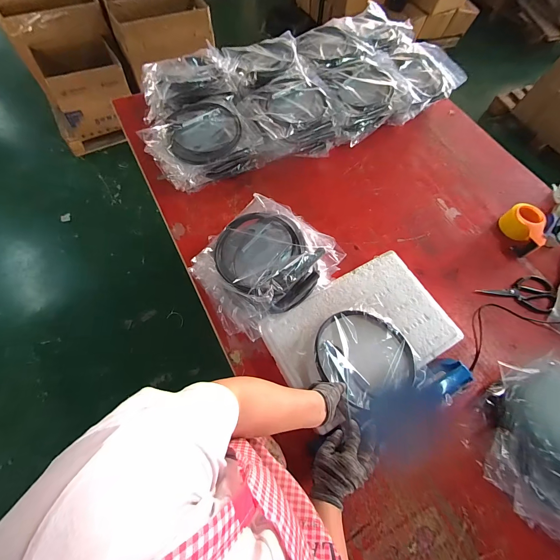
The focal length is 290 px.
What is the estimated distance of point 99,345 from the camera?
1.378 m

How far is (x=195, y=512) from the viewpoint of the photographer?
18.1 centimetres

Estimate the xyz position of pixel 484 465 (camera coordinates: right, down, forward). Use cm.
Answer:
(42.8, 38.8, 61.1)

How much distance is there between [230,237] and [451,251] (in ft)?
2.136

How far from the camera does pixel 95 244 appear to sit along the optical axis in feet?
5.150

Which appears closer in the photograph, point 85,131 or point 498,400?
point 498,400

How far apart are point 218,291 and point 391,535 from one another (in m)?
0.615

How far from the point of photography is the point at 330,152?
3.324 ft

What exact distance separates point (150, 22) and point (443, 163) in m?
1.608

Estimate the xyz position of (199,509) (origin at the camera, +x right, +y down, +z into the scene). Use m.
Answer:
(-0.051, 0.146, 0.186)

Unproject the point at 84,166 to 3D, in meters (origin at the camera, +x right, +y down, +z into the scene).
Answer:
(-1.164, -0.675, 1.737)

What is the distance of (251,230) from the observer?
761 millimetres

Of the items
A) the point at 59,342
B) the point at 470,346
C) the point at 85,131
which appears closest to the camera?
the point at 470,346

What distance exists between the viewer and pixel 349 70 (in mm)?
1020

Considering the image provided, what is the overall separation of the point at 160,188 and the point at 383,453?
0.919m

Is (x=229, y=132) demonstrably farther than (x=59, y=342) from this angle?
No

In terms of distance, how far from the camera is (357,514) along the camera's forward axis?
0.582 m

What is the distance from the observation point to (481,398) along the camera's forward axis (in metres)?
0.671

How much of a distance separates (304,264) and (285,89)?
63.6cm

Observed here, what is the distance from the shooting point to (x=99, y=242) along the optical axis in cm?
157.2

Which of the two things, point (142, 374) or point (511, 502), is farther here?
point (142, 374)

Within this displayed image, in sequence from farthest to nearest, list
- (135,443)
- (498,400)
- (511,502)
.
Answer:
(498,400) → (511,502) → (135,443)

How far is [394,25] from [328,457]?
1525 mm
